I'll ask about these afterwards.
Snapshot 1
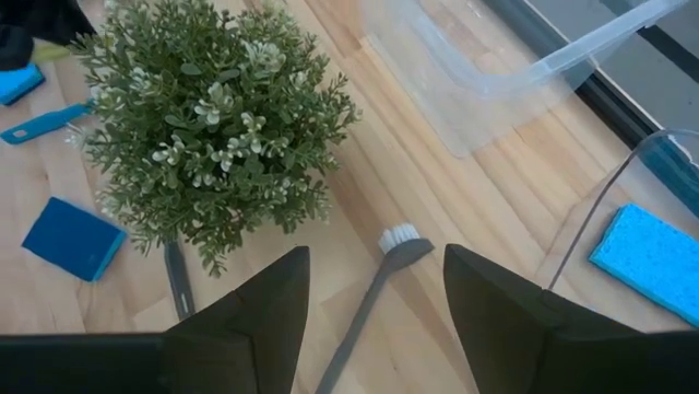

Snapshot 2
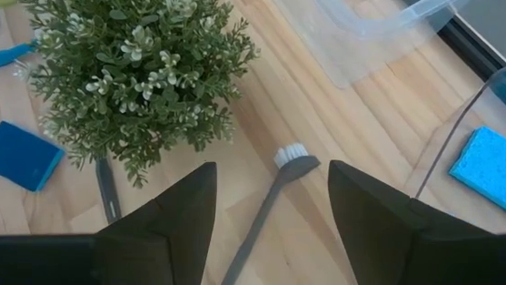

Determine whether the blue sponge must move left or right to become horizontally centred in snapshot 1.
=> Left
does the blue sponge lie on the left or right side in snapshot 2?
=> Right
